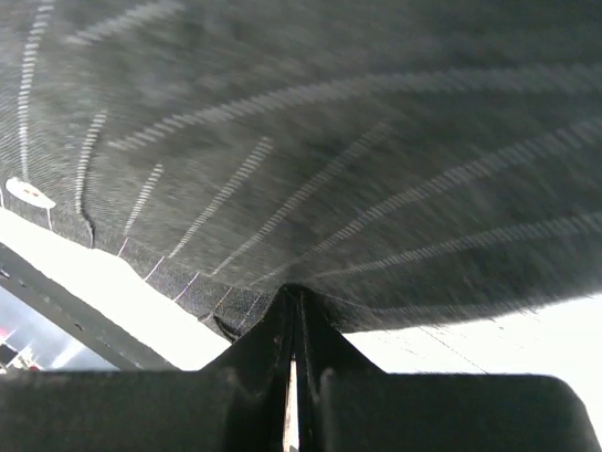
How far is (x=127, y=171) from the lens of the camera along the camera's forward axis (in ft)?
0.439

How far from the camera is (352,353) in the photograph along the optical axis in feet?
0.284

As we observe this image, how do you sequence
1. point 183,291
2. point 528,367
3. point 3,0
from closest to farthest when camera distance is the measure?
point 3,0
point 528,367
point 183,291

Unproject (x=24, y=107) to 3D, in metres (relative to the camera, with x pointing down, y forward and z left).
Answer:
(-0.035, 0.129, 0.082)

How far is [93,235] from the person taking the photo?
180mm

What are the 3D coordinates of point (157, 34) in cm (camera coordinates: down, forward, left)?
(-4.0, 9.1, 3.0)

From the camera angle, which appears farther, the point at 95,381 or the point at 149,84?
the point at 149,84

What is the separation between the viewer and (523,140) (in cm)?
8.0

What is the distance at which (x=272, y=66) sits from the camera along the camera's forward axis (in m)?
0.087

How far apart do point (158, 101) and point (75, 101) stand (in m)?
0.029

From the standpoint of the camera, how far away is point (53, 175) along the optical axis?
0.153m

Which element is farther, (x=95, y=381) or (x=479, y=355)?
(x=479, y=355)

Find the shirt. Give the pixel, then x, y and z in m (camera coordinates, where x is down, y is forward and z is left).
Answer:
(321,135), at (-0.020, 0.096, -0.005)

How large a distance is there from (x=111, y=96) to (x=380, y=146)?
0.229 ft

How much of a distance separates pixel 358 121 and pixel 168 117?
0.049 metres

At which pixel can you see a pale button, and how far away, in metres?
[30, 193], 0.173 metres

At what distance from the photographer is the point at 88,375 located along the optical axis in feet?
0.111

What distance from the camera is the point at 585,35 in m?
0.065
